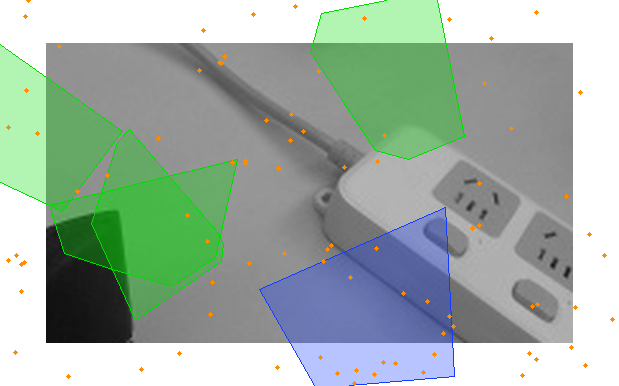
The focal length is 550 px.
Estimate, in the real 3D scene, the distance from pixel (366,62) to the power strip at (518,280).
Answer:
18.5cm or so.
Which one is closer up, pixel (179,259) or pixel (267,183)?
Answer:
Pixel (179,259), I think.
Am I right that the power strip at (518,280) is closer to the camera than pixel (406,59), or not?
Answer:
Yes
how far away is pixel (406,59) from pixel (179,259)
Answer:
Around 21.8cm, point to point.
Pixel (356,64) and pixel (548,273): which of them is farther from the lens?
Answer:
That would be pixel (356,64).
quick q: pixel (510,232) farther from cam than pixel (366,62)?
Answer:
No
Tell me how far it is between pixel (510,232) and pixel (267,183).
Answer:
11.0cm
